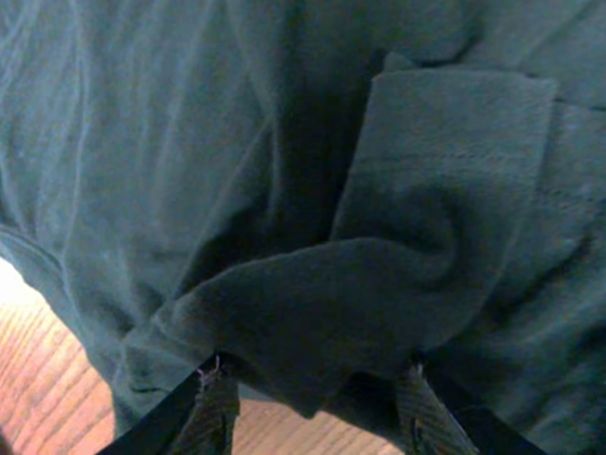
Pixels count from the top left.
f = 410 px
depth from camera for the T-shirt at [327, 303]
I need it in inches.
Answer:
4.3 inches
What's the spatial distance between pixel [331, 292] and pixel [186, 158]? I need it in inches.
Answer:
3.4 inches
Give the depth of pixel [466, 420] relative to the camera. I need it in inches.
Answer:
2.4 inches
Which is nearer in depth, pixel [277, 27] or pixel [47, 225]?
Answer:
pixel [277, 27]
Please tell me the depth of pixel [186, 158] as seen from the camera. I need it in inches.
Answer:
6.4 inches
